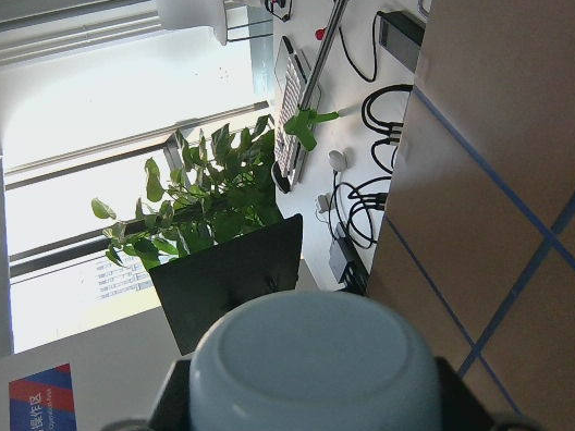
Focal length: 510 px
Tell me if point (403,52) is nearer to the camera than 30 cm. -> nope
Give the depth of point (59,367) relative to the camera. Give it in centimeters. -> around 250.6 cm
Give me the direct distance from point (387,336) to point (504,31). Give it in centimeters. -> around 40.4 cm
